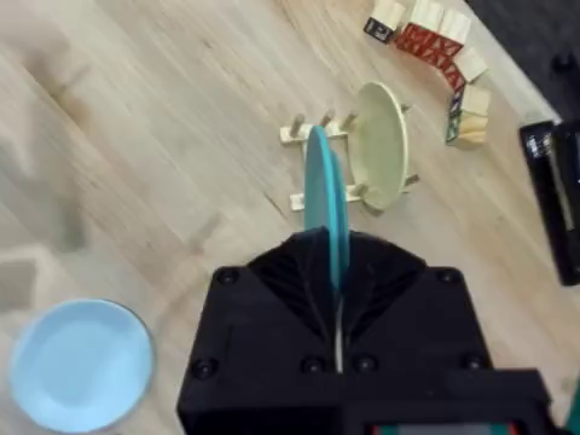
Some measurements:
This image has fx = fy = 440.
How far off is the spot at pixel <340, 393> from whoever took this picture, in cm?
About 10.1 centimeters
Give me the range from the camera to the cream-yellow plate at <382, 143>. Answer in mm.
About 379 millimeters
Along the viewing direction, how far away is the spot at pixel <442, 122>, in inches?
About 18.5 inches
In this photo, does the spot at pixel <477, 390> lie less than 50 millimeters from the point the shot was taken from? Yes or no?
No
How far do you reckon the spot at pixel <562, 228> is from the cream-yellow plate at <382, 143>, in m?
About 0.243 meters
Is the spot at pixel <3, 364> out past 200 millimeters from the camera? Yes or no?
Yes
